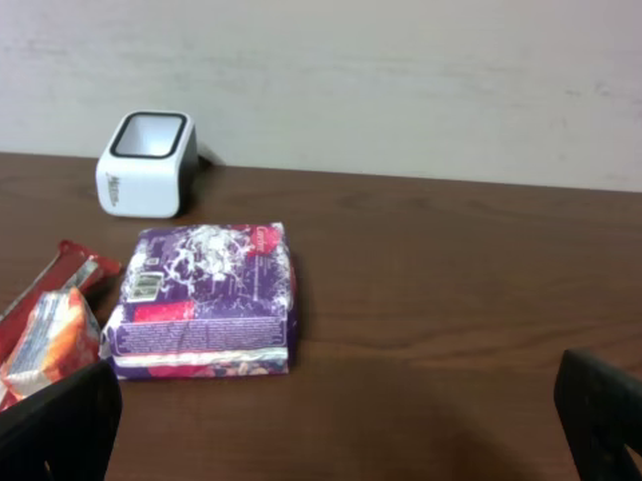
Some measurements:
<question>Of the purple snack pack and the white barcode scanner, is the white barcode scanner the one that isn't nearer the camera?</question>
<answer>yes</answer>
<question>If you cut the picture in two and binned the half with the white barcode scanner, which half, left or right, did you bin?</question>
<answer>left</answer>
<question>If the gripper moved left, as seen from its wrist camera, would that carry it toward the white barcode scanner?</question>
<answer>yes</answer>
